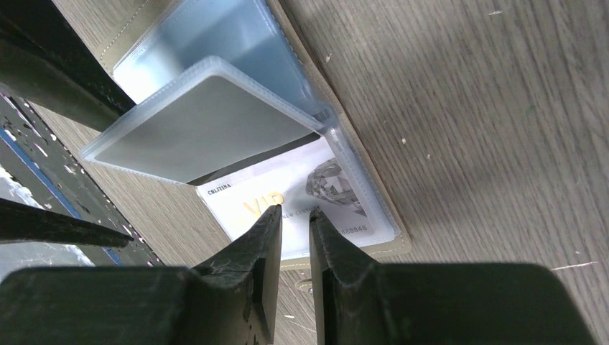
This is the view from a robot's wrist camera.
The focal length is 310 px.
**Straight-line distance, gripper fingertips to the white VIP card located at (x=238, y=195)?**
approximately 34 millimetres

